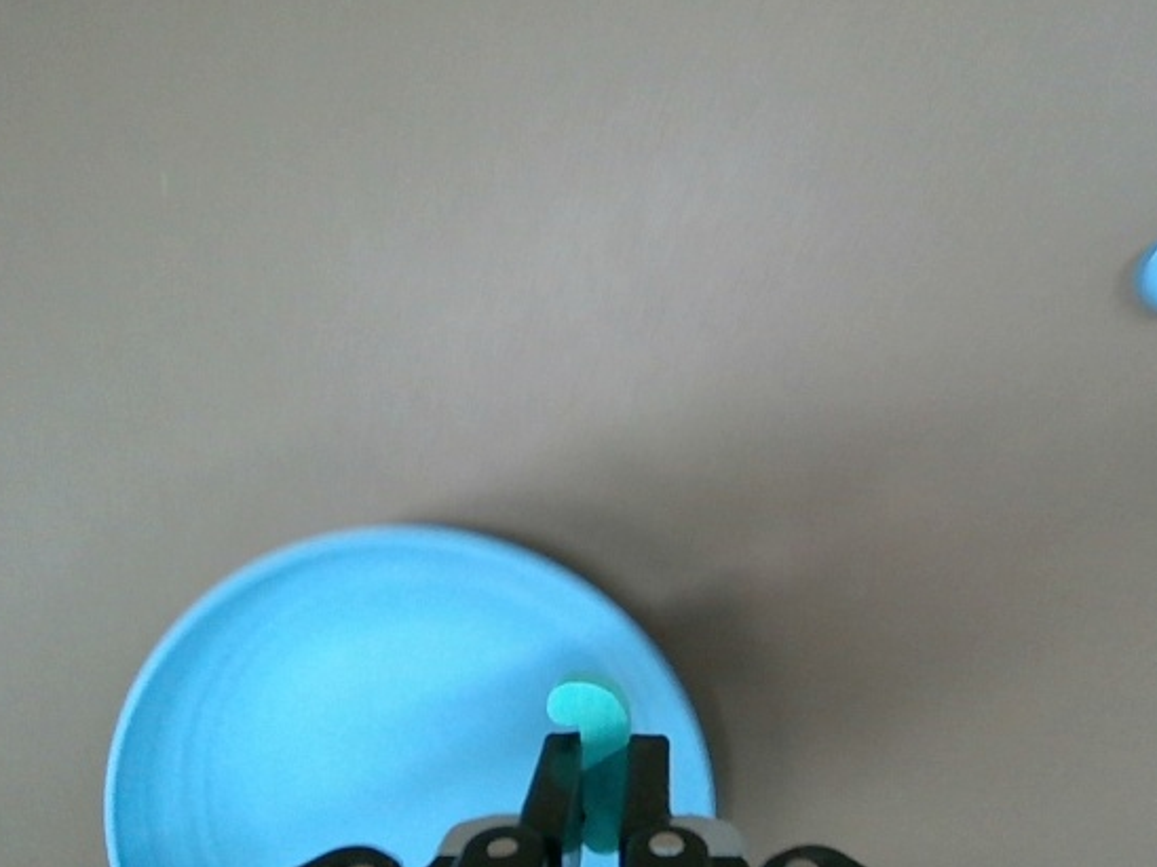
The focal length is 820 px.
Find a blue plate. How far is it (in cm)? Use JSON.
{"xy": [349, 690], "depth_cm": 27.6}
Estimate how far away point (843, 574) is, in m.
0.282
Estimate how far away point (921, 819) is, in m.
0.292
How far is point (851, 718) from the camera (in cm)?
28.8
